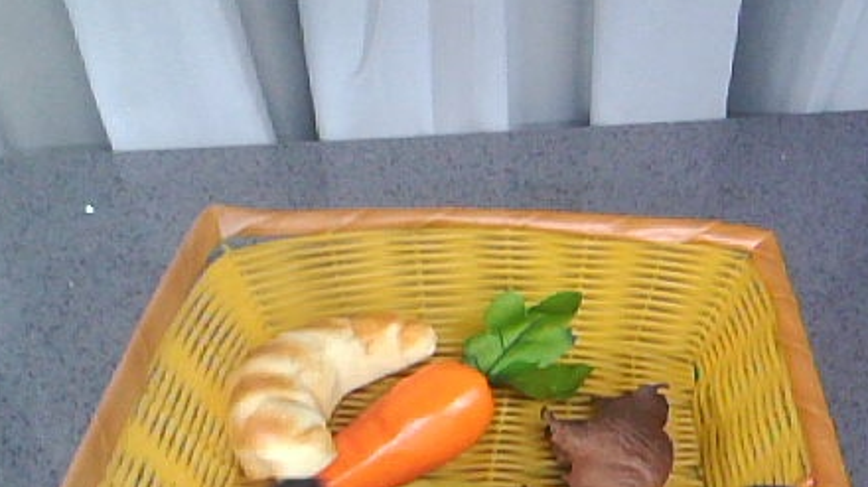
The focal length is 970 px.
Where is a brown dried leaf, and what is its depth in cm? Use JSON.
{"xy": [610, 464], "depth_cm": 41.8}
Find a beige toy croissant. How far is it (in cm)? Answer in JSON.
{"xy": [308, 387], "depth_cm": 41.6}
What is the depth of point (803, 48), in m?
0.644
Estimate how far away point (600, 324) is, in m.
0.495
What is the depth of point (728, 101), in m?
0.695
